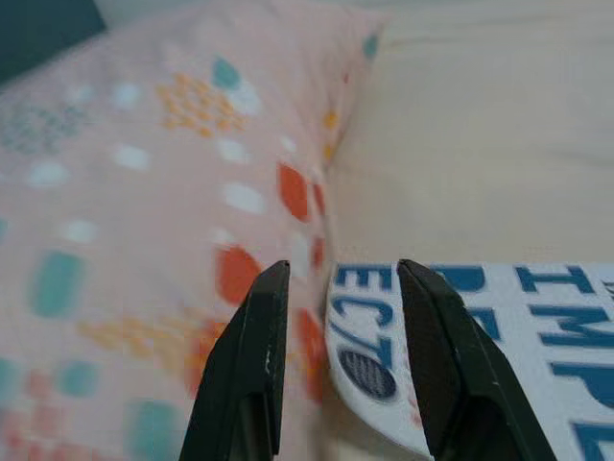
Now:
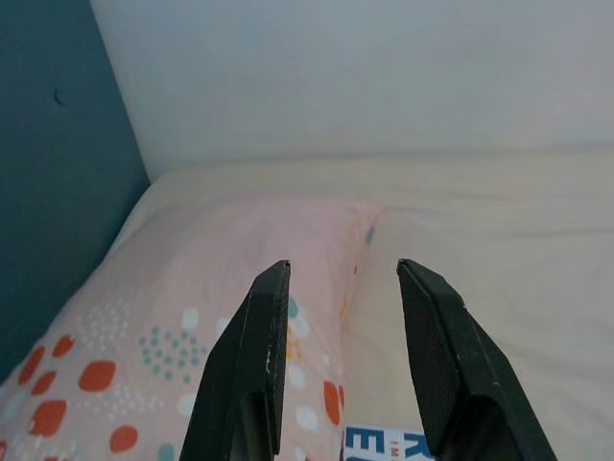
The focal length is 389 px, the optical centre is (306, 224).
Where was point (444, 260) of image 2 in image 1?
[480, 89]
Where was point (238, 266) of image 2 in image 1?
[167, 49]
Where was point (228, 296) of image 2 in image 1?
[144, 72]
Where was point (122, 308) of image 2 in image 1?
out of view
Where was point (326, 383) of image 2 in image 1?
[289, 176]
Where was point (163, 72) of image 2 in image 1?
out of view
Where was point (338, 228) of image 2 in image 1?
[322, 25]
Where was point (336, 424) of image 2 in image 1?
[301, 225]
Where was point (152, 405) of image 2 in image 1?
out of view
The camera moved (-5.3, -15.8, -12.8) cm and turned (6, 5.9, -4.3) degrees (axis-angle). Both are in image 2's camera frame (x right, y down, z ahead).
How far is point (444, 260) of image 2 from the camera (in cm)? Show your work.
In image 1: (480, 89)
Lens distortion: small
With the camera's turn undone = (480, 89) rotated by (-6, -5.9, 4.3) degrees = (437, 148)
Disparity in y = 148 - 260 = -112 px
Pixels from centre = 148 - 224 = -76 px
Depth = (focal length * move down - pixels from centre * move ahead) / disparity = (389 * (-15.8) - (-76) * (-12.8)) / (-112) = (-6146.2 - 972.8) / (-112) = -7119 / (-112) = 63.6 cm
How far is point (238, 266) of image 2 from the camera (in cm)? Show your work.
In image 1: (167, 49)
Lens distortion: small
With the camera's turn undone = (167, 49) rotated by (-6, -5.9, 4.3) degrees = (139, 79)
Disparity in y = 79 - 266 = -187 px
Pixels from centre = 79 - 224 = -145 px
Depth = (focal length * move down - pixels from centre * move ahead) / disparity = (389 * (-15.8) - (-145) * (-12.8)) / (-187) = (-6146.2 - 1856) / (-187) = -8002.2 / (-187) = 42.8 cm
